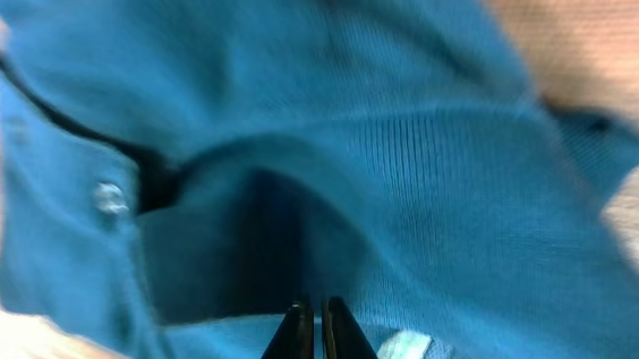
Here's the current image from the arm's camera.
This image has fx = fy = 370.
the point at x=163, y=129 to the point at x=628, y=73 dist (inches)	7.0
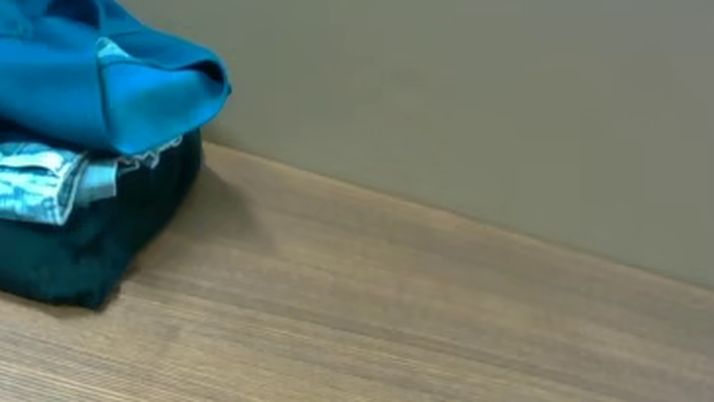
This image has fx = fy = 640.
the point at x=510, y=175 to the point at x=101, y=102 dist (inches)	15.5
